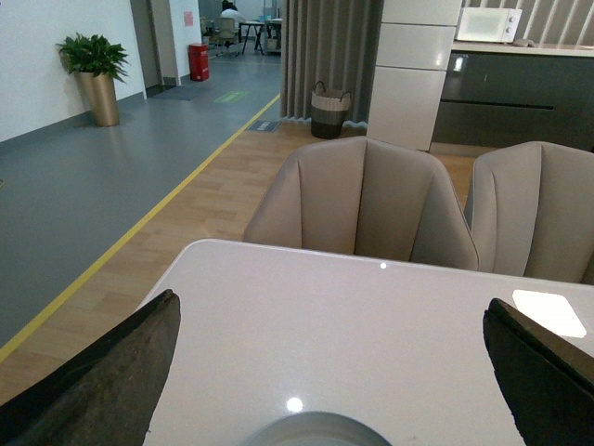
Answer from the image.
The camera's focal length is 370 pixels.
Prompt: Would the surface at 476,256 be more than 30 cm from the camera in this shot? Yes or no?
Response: yes

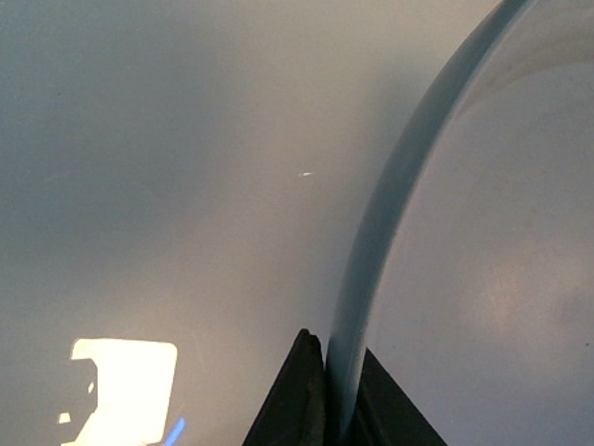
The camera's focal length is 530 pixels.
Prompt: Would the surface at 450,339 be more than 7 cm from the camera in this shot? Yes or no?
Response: yes

